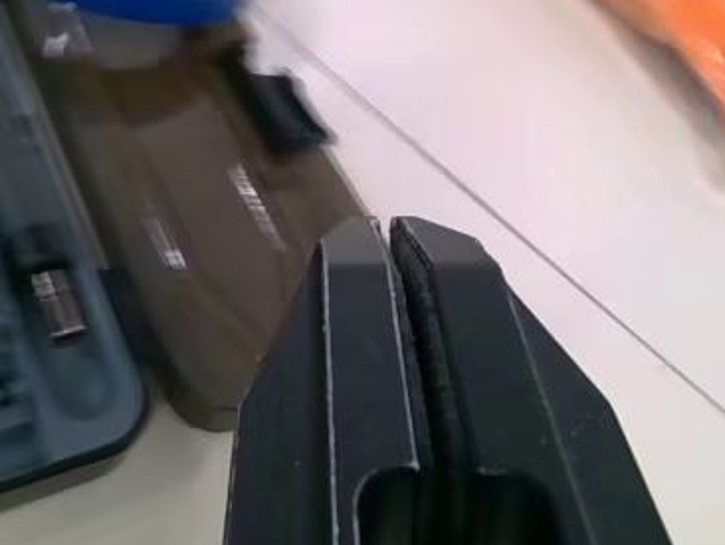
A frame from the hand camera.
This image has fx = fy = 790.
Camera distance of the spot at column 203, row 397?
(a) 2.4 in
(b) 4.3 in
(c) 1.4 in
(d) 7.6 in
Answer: d
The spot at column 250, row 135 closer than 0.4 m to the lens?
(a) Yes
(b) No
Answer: a
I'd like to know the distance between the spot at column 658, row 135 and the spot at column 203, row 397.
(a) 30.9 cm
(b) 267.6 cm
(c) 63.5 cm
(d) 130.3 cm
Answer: a
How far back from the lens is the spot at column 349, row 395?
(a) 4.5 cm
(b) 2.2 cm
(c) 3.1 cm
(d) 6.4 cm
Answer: d
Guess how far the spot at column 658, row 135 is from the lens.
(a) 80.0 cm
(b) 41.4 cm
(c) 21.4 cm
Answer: b
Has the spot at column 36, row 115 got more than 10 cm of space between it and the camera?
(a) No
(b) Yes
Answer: b
